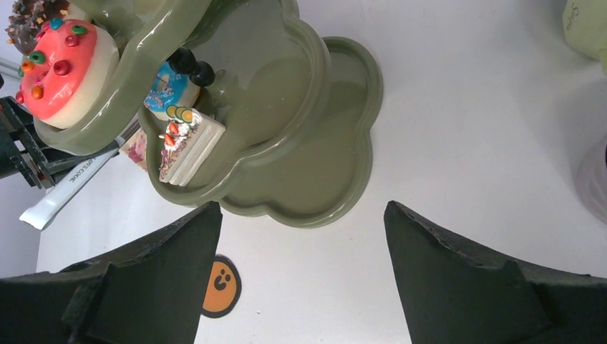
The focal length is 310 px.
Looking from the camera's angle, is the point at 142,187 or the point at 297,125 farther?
the point at 142,187

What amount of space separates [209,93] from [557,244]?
348 millimetres

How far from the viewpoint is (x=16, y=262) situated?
2.263 feet

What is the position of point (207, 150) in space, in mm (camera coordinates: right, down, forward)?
(-91, -20, 287)

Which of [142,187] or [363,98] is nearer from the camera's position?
[363,98]

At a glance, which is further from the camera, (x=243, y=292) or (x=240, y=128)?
(x=243, y=292)

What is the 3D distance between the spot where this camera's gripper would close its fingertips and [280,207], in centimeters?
25.0

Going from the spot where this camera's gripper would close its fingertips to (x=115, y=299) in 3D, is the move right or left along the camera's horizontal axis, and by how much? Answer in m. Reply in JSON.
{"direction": "left", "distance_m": 0.039}

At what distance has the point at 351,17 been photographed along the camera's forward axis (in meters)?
0.412

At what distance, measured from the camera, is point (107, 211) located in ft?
1.905

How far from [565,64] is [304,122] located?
0.258m

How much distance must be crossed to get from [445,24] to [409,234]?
1.074 feet

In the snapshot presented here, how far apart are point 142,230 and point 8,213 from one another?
1.443ft

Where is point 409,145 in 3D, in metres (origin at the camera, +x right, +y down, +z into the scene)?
(0.114, -0.029, 0.341)

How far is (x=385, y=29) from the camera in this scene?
1.264 feet

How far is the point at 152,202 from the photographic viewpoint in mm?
526

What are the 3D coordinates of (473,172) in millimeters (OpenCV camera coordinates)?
(166, 0, 305)

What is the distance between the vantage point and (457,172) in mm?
312

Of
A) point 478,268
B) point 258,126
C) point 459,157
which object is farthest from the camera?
point 459,157

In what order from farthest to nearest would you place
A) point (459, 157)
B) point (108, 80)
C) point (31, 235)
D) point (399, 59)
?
point (31, 235), point (399, 59), point (459, 157), point (108, 80)

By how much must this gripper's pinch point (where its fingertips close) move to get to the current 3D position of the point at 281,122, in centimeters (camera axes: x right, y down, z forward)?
(-1.9, -5.8, 11.1)

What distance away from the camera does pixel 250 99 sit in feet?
0.935

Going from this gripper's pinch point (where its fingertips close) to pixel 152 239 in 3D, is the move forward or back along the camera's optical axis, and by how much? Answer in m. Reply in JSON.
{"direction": "back", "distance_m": 0.053}

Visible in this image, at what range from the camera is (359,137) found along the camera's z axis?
35.9 cm

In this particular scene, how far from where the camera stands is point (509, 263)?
0.245 ft

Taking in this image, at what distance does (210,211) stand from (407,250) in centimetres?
8.1

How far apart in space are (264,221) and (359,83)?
8.45 inches
